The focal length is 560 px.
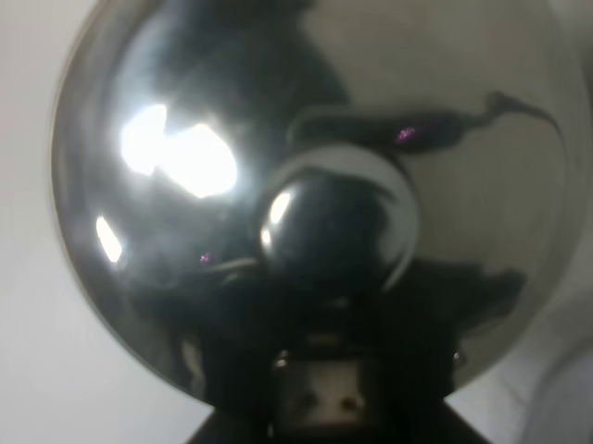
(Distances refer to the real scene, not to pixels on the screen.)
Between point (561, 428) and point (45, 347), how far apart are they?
0.630 feet

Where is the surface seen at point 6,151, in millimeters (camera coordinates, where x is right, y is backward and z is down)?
(-109, -212, -27)

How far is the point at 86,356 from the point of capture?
21.8 centimetres

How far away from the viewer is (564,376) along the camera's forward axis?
0.198m

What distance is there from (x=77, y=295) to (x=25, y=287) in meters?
0.021

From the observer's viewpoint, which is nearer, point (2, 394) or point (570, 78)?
point (570, 78)

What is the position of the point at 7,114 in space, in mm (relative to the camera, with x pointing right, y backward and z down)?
(-107, -210, -40)

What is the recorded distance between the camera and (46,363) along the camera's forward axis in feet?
0.722

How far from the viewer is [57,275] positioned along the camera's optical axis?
0.706 feet

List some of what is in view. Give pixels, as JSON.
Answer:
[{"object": "teapot", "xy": [306, 185]}]

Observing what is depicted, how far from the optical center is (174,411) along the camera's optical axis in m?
0.216

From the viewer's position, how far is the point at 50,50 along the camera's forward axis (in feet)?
0.673

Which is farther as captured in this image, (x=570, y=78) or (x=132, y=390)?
(x=132, y=390)

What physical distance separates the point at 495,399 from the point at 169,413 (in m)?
0.120

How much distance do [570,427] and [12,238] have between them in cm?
21.5

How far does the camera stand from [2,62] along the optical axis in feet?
0.682

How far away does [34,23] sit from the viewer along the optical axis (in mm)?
205

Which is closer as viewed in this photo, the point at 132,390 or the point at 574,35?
the point at 574,35
